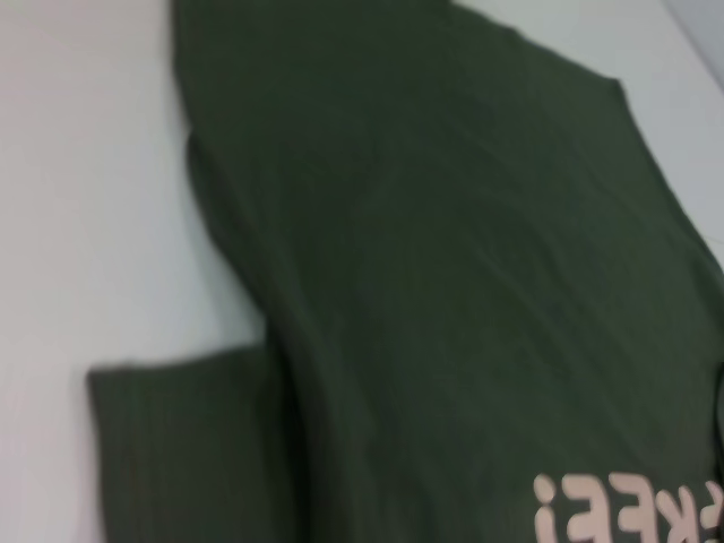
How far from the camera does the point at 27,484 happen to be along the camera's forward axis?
0.769ft

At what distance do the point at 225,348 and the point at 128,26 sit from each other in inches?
8.16

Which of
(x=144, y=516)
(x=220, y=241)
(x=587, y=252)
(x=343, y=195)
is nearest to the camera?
(x=144, y=516)

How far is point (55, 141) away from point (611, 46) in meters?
0.741

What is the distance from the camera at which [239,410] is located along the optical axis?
29.2 centimetres

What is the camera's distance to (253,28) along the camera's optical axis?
1.504 ft

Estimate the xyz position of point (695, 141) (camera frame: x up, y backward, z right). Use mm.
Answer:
(159, -827, 404)

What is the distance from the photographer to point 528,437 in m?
0.376

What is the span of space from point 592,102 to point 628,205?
15.0 cm

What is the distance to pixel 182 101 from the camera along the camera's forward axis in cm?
38.4

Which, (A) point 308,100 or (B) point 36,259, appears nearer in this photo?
(B) point 36,259

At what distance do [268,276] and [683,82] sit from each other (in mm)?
819

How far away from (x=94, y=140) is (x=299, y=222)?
110 mm

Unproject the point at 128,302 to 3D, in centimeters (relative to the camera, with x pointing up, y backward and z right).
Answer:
(-1.2, -29.4, -9.6)

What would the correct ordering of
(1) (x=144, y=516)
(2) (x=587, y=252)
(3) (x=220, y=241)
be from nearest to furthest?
(1) (x=144, y=516)
(3) (x=220, y=241)
(2) (x=587, y=252)

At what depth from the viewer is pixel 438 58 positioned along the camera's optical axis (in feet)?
1.907

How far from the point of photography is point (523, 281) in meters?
0.459

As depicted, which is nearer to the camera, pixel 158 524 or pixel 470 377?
pixel 158 524

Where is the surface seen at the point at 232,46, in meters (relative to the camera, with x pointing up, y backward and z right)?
(0.143, -0.433, -0.076)

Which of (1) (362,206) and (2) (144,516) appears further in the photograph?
(1) (362,206)

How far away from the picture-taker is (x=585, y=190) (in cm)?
59.3

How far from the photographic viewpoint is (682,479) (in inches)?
16.95

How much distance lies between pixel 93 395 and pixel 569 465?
0.830ft
